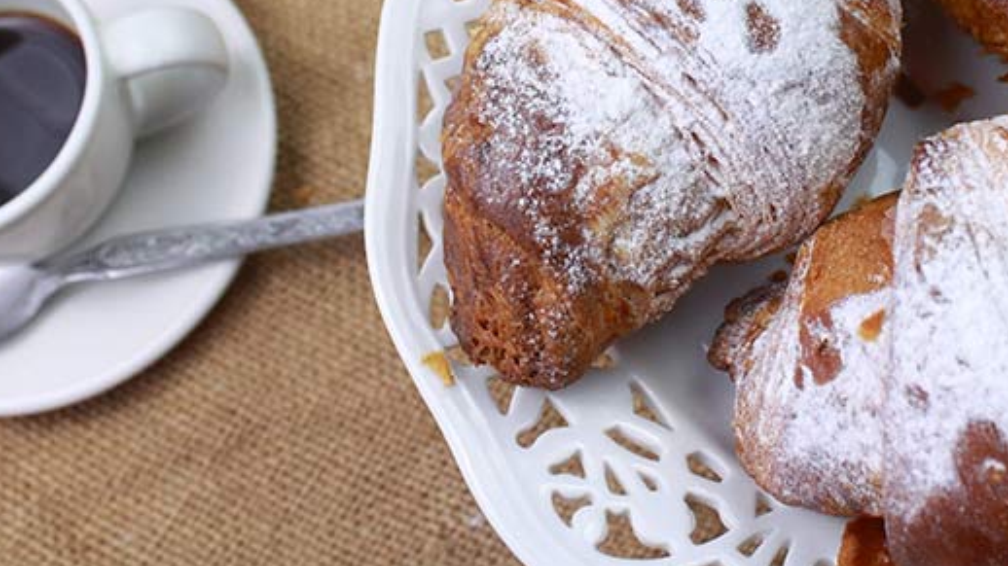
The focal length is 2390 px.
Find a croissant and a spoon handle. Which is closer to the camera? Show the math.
Croissant: at (670, 51), depth: about 44.9 cm
Spoon handle: at (203, 244), depth: about 53.6 cm
Comparison: 44.9 < 53.6
Closer to the camera: croissant
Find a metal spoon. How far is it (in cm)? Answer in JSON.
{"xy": [28, 286], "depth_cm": 53.7}
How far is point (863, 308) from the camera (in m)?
0.444
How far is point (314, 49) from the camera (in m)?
0.581
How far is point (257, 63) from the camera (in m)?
0.565
